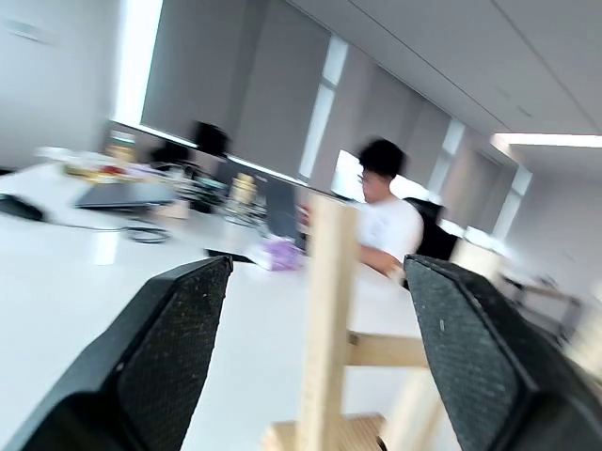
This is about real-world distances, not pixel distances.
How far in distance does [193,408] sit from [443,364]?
65mm

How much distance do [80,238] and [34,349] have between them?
0.345 metres

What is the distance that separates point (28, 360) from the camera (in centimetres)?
26.3

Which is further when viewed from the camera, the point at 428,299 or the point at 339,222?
the point at 339,222

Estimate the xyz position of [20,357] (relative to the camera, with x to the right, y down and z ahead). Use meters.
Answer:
(-0.272, 0.106, 0.262)

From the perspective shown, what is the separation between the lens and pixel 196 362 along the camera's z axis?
75mm

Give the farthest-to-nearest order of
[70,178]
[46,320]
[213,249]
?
1. [70,178]
2. [213,249]
3. [46,320]

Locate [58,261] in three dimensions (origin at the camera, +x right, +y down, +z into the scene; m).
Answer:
(-0.393, 0.028, 0.444)

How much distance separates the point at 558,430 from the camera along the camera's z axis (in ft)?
0.139

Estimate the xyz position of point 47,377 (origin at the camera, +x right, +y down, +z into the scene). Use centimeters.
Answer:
(-23.8, 12.0, 25.4)

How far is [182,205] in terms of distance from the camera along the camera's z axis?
91.6 centimetres

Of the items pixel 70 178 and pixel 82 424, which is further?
pixel 70 178

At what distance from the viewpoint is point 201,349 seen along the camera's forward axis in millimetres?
78

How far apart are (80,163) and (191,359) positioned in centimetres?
127.7

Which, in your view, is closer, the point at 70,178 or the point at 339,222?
the point at 339,222

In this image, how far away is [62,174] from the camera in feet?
3.160

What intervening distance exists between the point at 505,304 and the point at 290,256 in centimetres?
71.6

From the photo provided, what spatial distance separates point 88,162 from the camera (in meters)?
1.071

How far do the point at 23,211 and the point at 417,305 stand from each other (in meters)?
0.743

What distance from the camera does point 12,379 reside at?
0.240 meters

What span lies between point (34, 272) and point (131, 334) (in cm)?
48.7

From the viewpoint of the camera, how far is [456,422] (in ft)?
0.219

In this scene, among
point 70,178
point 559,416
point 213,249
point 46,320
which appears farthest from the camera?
point 70,178
